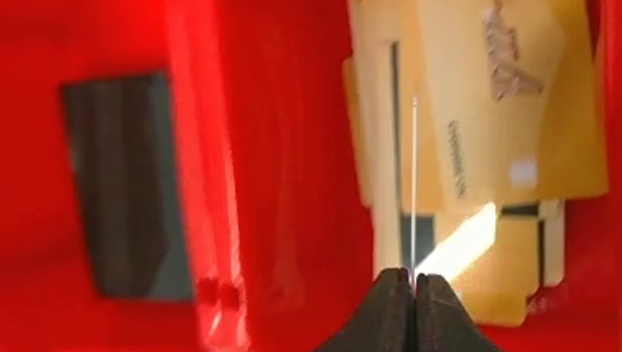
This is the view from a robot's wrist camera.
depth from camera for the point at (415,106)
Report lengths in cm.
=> approximately 23.5 centimetres
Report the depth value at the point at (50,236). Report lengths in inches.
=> approximately 11.7 inches
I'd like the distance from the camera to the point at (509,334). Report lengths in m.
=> approximately 0.227 metres
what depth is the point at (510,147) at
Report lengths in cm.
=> approximately 22.2 centimetres
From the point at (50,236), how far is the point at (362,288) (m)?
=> approximately 0.127 metres
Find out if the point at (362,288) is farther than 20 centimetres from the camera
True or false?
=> true
